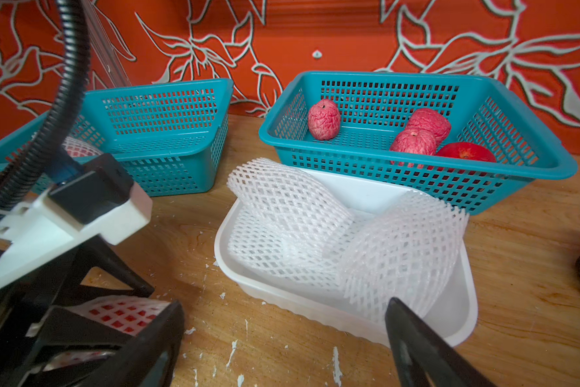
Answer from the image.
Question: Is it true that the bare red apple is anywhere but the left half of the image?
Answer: yes

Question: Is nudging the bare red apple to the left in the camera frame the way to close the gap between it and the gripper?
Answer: yes

